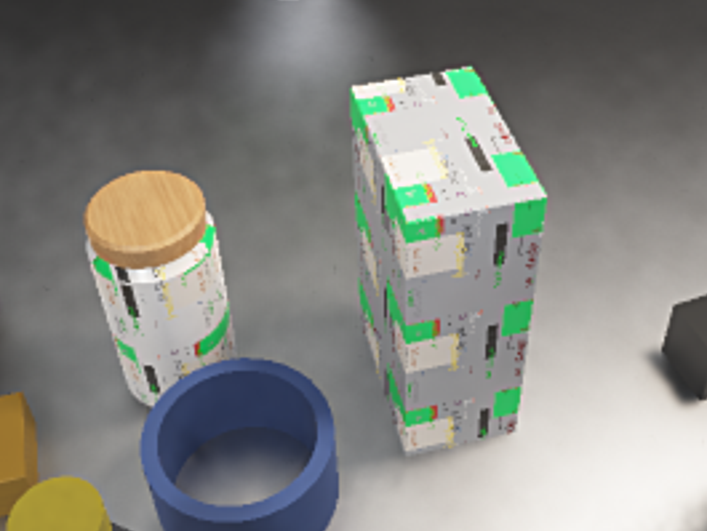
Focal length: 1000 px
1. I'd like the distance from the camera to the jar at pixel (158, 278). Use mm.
Close to 467 mm.
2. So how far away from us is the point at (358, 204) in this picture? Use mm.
508 mm or so.
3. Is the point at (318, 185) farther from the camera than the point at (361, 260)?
Yes
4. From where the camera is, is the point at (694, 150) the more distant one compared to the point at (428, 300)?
Yes
